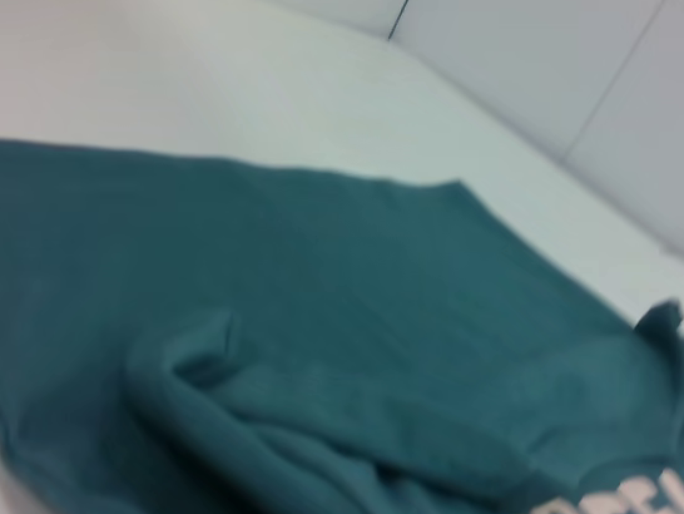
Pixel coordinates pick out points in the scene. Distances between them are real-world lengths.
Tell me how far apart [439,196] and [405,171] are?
0.054 meters

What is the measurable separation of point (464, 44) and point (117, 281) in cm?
91.8

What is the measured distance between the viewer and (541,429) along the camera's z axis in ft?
1.415

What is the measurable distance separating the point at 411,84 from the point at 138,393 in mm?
834

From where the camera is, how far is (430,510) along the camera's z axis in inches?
12.97

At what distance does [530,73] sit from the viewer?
3.595 ft

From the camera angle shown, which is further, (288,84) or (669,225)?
(669,225)

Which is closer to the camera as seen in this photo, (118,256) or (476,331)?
(118,256)

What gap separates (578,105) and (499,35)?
17.3 cm

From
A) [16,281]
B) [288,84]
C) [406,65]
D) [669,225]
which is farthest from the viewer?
[406,65]

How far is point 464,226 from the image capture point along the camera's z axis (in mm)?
657

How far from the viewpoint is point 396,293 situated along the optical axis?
1.626ft

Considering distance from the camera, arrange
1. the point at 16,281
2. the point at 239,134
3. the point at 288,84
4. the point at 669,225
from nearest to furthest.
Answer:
the point at 16,281, the point at 239,134, the point at 288,84, the point at 669,225

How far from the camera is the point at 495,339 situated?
505 mm

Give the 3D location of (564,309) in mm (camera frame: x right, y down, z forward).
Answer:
(172, 40, 594)

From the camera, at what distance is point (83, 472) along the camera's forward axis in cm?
26.7

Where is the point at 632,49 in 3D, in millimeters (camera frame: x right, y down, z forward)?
(367, -263, 991)

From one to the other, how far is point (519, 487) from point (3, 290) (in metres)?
0.251

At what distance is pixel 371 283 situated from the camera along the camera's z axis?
49.2cm

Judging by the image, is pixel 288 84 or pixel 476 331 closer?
pixel 476 331

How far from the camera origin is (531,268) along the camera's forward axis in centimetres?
63.3

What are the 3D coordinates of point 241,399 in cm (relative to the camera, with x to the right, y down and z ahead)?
(-4.5, 6.3, 33.8)

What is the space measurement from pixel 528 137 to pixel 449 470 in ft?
2.681
